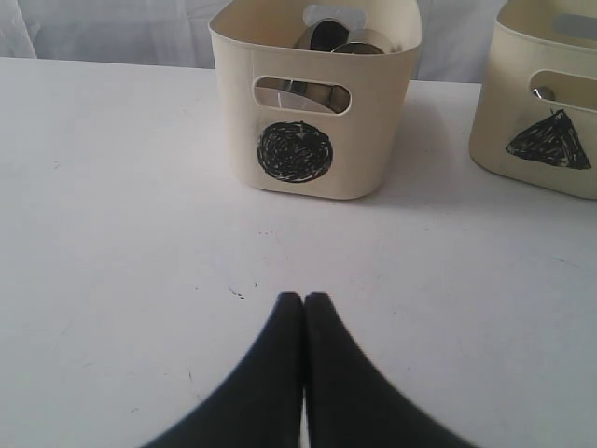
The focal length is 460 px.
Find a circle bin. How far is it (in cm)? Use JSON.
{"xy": [373, 169], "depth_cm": 41.8}
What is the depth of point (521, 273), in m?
0.364
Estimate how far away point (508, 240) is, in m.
0.399
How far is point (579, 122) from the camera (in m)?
0.396
